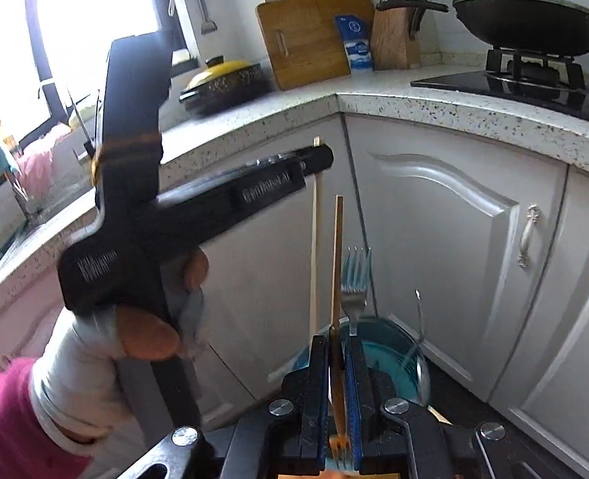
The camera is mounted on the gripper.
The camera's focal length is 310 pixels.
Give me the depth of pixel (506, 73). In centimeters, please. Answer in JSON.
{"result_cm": 47.1}
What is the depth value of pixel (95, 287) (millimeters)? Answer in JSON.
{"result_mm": 94}
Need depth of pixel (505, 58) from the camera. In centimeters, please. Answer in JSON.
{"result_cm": 46.9}
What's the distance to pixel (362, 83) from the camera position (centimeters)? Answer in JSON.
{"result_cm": 60.1}
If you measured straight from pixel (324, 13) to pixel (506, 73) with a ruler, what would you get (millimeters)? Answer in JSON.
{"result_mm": 539}
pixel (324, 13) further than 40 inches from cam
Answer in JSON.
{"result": false}
